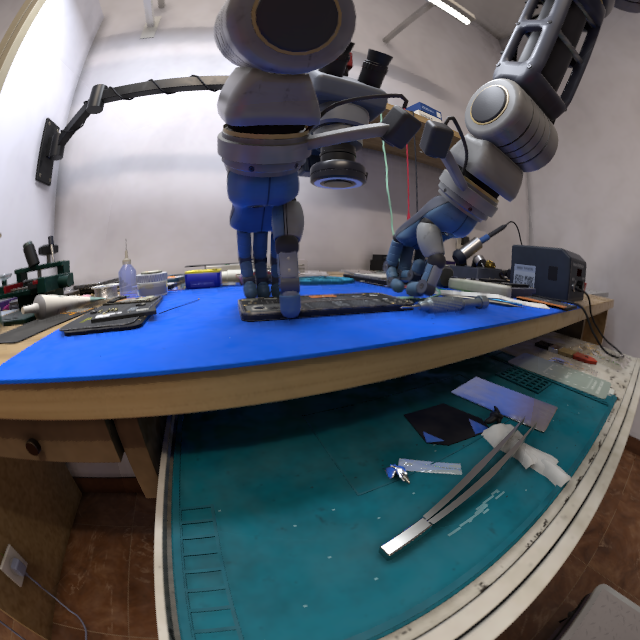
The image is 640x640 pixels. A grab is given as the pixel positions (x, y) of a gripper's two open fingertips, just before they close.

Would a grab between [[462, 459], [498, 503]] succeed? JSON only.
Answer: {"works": true}

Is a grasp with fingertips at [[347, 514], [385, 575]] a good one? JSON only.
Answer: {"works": false, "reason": "off_balance"}

